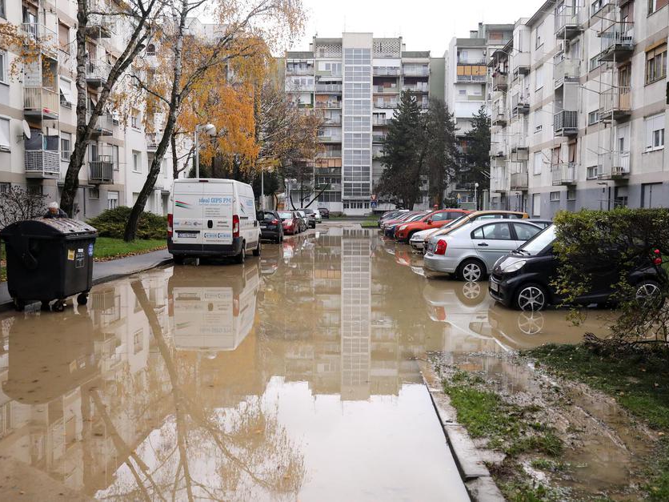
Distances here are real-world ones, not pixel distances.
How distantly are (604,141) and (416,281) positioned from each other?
22.1 m

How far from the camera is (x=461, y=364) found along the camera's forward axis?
299 inches

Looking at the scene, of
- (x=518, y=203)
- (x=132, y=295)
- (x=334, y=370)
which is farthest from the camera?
(x=518, y=203)

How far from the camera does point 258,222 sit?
23.9 metres

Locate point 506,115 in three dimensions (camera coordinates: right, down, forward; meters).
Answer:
(14.66, -11.55, 53.89)

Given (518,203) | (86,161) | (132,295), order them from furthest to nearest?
(518,203) > (86,161) > (132,295)

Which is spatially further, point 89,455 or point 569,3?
point 569,3

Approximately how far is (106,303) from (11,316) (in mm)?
1841

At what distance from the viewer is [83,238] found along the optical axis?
11659mm

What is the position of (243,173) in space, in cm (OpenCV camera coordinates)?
(-611, -522, 4281)

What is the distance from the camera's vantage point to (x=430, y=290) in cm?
1481

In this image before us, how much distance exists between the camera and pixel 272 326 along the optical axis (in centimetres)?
1008

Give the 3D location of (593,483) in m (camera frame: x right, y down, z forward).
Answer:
(1.70, 1.53, 4.14)

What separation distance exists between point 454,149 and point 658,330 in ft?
221

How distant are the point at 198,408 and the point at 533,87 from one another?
150 ft

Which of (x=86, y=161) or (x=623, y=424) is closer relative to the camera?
(x=623, y=424)

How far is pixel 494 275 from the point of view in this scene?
1222cm

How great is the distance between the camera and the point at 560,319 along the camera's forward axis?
10718mm

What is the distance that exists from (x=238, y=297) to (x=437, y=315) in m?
4.31

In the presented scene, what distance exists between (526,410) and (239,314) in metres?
6.52

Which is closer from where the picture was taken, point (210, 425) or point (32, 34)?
point (210, 425)

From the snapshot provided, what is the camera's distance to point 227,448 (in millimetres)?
4919

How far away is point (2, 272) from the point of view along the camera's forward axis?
15.3 m
